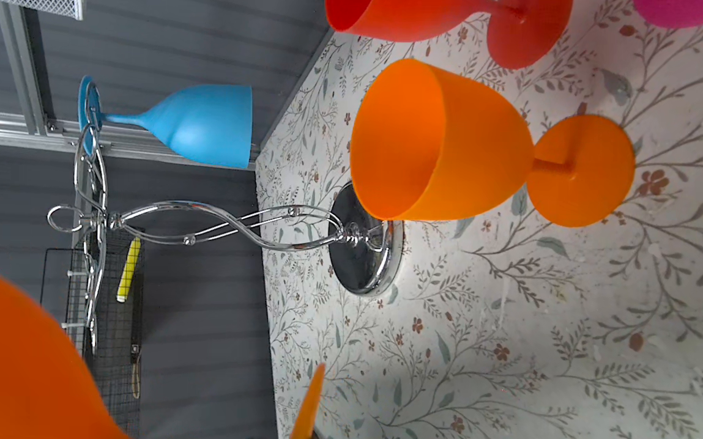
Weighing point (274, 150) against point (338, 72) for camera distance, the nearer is point (338, 72).
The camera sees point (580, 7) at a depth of 33.4cm.
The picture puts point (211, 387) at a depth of 78.3cm.
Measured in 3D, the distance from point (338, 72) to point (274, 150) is 27.3cm.
